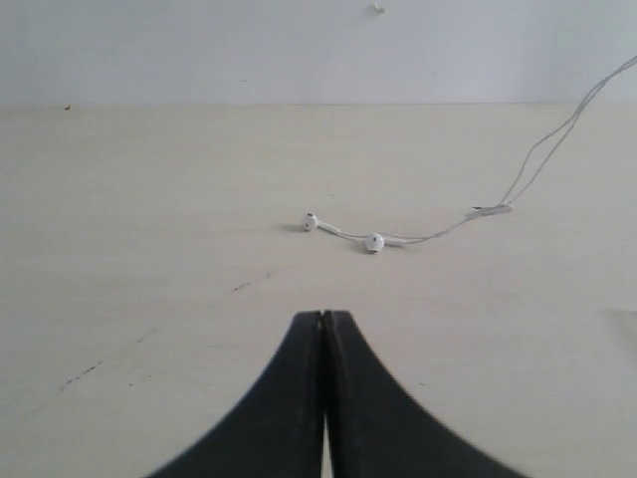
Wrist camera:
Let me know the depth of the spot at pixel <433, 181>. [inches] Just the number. 20.2
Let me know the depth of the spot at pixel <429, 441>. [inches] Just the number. 2.6
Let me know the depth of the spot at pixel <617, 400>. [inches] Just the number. 12.0
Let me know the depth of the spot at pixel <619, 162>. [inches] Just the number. 22.0
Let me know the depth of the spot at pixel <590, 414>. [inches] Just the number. 11.7
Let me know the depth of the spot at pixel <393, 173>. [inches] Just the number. 20.7
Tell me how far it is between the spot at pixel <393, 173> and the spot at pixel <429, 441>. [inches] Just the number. 18.5
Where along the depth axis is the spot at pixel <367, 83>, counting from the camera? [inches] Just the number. 26.1
